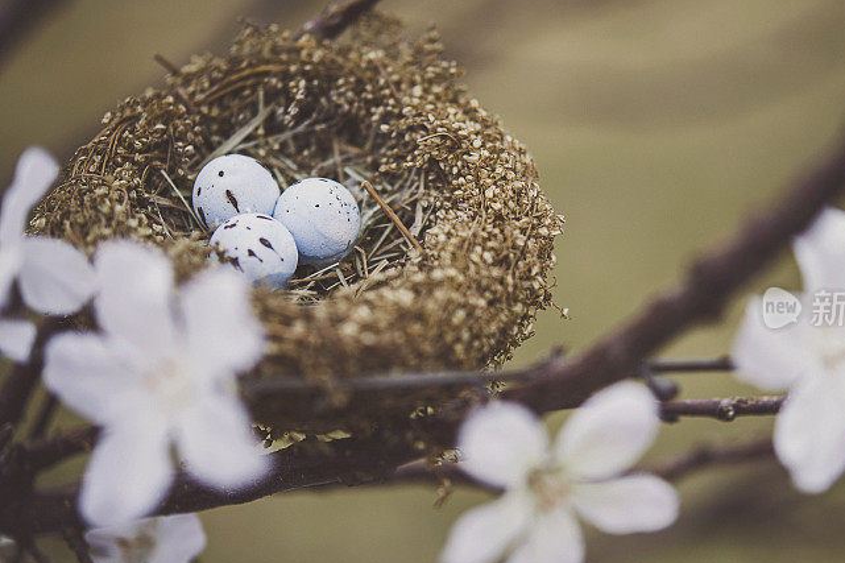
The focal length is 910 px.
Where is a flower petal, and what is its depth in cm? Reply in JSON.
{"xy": [819, 431], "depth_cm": 17.0}
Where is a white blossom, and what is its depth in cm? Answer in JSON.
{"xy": [160, 381], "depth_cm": 16.9}
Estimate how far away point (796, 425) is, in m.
0.169
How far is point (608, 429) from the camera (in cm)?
17.1
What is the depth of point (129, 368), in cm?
16.9
